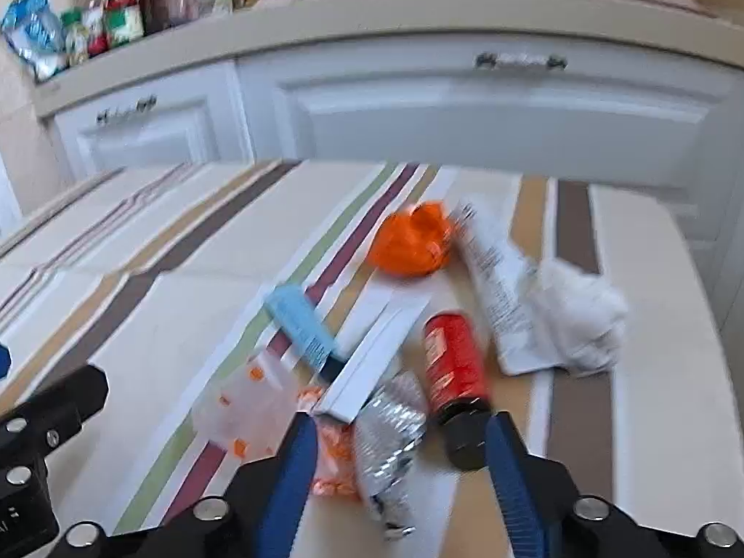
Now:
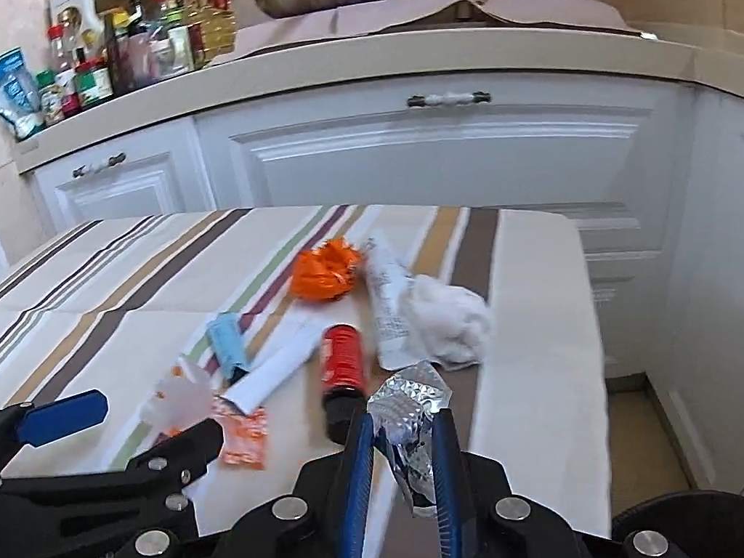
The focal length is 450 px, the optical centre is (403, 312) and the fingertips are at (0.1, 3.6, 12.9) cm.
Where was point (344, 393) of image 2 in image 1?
[468, 406]
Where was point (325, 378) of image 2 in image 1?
[441, 382]
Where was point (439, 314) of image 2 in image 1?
[586, 311]
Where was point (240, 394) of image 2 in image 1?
[338, 396]
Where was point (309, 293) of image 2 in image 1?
[394, 266]
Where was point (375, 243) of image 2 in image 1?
[473, 212]
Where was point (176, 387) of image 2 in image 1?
[254, 394]
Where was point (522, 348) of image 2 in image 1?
[649, 351]
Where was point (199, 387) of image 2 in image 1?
[284, 394]
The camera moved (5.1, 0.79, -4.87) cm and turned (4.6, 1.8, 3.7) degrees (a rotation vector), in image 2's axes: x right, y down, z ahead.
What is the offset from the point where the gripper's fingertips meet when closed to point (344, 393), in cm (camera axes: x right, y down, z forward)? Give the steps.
Match in image 1: (468, 406)
Lens distortion: small
Without the rotation = (468, 406) rotated by (-4.6, -1.8, -3.7) degrees = (462, 440)
Parallax in x = 462 − 344 = 118 px
Pixels from centre = 462 − 403 = 59 px
Depth = (focal length × move right − pixels from centre × move ahead) ÷ parallax = (450 × 5.1 − 59 × (-4.87)) ÷ 118 = (2295 − (-287.33)) ÷ 118 = 2582.33 ÷ 118 = 21.9 cm
Right of the camera = (x − centre x) × depth ÷ focal length = (344 − 403) × 21.9 ÷ 450 = -2.9 cm
Down from the camera = (y − centre y) × depth ÷ focal length = (393 − 312) × 21.9 ÷ 450 = 3.9 cm
Offset = (right, down, depth) − fingertips = (-2.9, 3.9, 21.9) − (0.1, 3.6, 12.9) = (-3.0, 0.3, 9.0) cm
Between the fingers? no
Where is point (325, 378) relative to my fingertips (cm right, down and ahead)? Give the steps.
Match in image 1: (441, 382)
Lens distortion: small
Without the rotation = (441, 382) rotated by (-4.6, -1.8, -3.7) degrees = (433, 417)
Parallax in x = 433 − 325 = 108 px
Pixels from centre = 433 − 403 = 30 px
Depth = (focal length × move right − pixels from centre × move ahead) ÷ parallax = (450 × 5.1 − 30 × (-4.87)) ÷ 108 = (2295 − (-146.1)) ÷ 108 = 2441.1 ÷ 108 = 22.6 cm
Right of the camera = (x − centre x) × depth ÷ focal length = (325 − 403) × 22.6 ÷ 450 = -3.9 cm
Down from the camera = (y − centre y) × depth ÷ focal length = (378 − 312) × 22.6 ÷ 450 = 3.3 cm
Offset = (right, down, depth) − fingertips = (-3.9, 3.3, 22.6) − (0.1, 3.6, 12.9) = (-4.0, -0.3, 9.7) cm
Between the fingers? no
